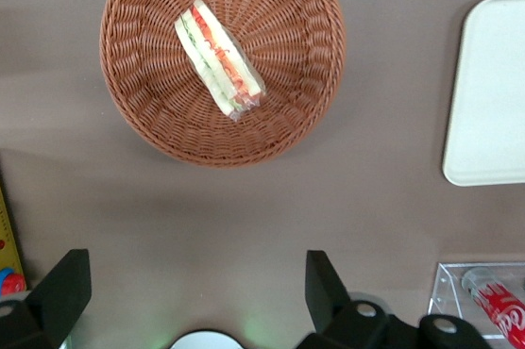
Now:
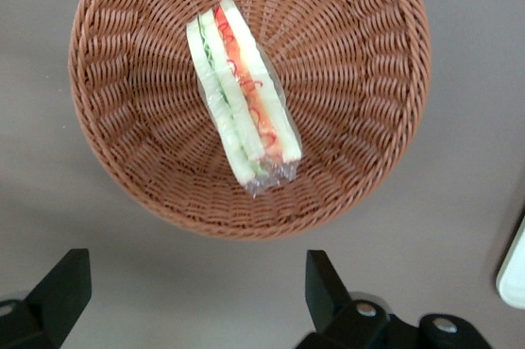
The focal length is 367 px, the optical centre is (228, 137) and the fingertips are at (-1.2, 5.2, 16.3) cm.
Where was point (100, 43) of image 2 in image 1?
[119, 47]
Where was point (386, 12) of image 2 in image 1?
out of view
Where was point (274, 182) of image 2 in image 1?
[246, 109]
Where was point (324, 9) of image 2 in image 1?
out of view
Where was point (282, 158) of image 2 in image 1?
[249, 94]
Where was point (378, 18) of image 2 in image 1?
out of view
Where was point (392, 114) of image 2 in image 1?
[326, 56]
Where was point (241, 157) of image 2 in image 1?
[223, 98]
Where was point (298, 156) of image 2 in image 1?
[258, 90]
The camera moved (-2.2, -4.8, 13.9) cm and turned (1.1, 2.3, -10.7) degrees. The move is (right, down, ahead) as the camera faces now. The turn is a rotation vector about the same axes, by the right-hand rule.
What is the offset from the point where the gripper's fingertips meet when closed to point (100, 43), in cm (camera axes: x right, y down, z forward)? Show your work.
Match in image 1: (119, 47)
Lens distortion: small
With the camera's turn undone = (119, 47) rotated by (-1.1, -2.3, 10.7) degrees = (122, 33)
Shift in x = 122 − 100 = 22 px
Pixels from centre = 122 − 228 = -106 px
Depth = (focal length × move right − pixels from centre × move ahead) / shift = (367 × (-2.2) − (-106) × 13.9) / 22 = (-807.4 − (-1473.4)) / 22 = 666 / 22 = 30.3 cm
Right of the camera = (x − centre x) × depth / focal length = (100 − 228) × 30.3 / 367 = -10.6 cm
Down from the camera = (y − centre y) × depth / focal length = (43 − 137) × 30.3 / 367 = -7.8 cm
From the fingertips = (right, down, depth) − fingertips = (-10.6, -7.8, 30.3) − (-1.2, 5.2, 16.3) = (-9.4, -13.0, 14.0) cm
Between the fingers? no
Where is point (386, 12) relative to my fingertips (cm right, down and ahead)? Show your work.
Match in image 1: out of view, so can't triangulate
Depth ≈ 28.6 cm
Right of the camera = (x − centre x) × depth / focal length = (386 − 228) × 28.6 / 367 = 12.3 cm
Down from the camera = (y − centre y) × depth / focal length = (12 − 137) × 28.6 / 367 = -9.7 cm
From the fingertips = (right, down, depth) − fingertips = (12.3, -9.7, 28.6) − (-1.2, 5.2, 16.3) = (13.5, -14.9, 12.3) cm
Between the fingers? no
